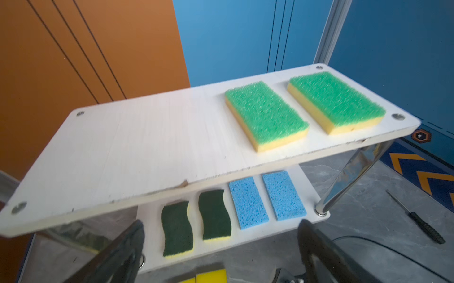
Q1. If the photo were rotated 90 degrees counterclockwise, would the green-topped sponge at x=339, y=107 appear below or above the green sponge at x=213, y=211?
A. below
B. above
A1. B

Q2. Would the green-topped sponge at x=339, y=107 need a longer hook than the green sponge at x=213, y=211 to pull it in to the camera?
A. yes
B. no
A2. B

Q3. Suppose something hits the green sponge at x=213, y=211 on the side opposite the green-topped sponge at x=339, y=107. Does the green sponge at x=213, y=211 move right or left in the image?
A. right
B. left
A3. A

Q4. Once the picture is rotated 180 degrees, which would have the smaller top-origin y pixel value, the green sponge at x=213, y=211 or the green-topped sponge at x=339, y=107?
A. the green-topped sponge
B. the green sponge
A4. B

